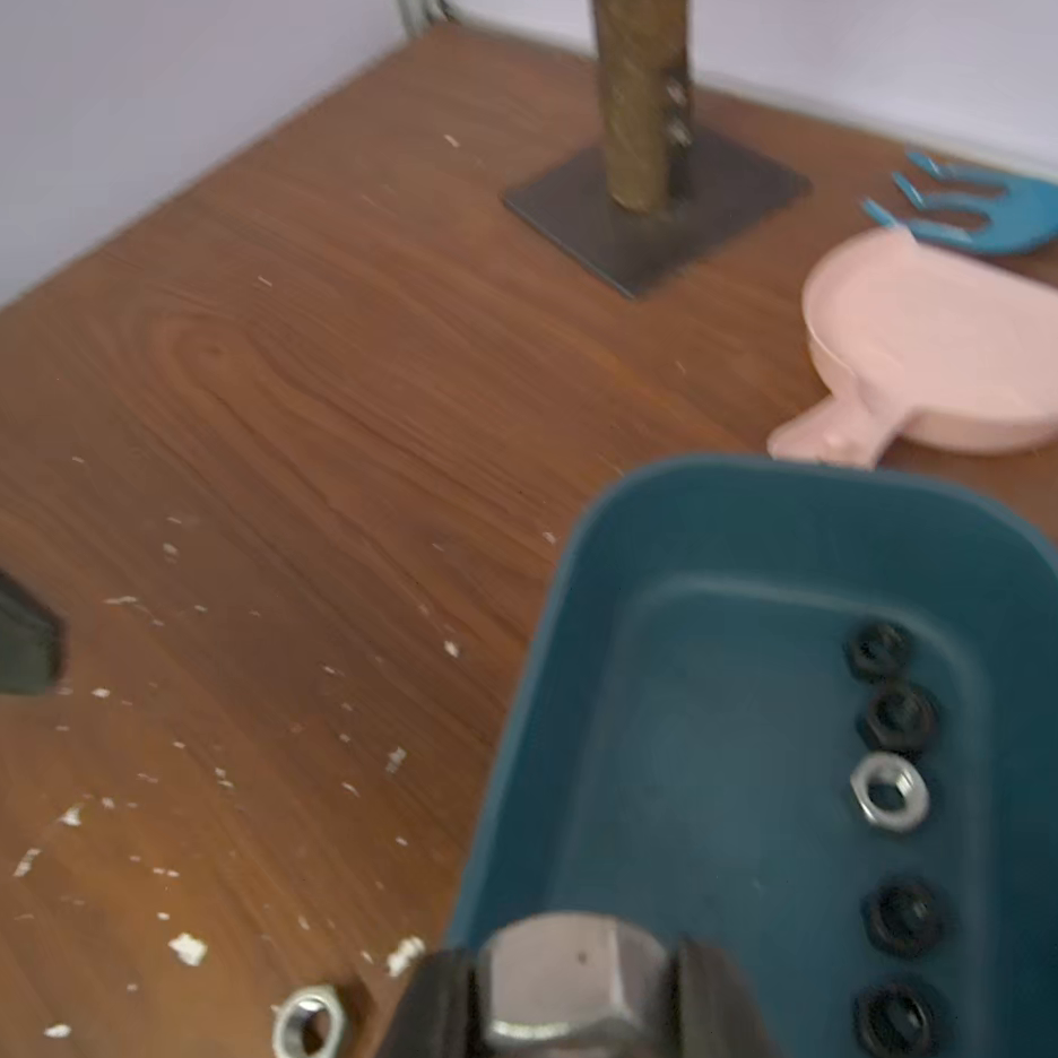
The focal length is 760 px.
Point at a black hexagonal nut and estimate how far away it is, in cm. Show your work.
Pixel: (902, 1028)
Edge pixels: (857, 1041), (941, 1009)
Apparent size = √((941 - 857)² + (1041 - 1009)²) = 90 px
Physical size ≈ 2.6 cm
Distance = focal length · physical size / apparent size = 760 · 2.6 / 90 = 22.0 cm
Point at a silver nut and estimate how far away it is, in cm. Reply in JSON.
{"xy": [570, 971], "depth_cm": 8.3}
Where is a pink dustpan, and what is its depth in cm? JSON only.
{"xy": [970, 358], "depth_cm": 37.8}
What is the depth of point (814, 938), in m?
0.251
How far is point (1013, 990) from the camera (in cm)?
22.6
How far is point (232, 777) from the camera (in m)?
0.322
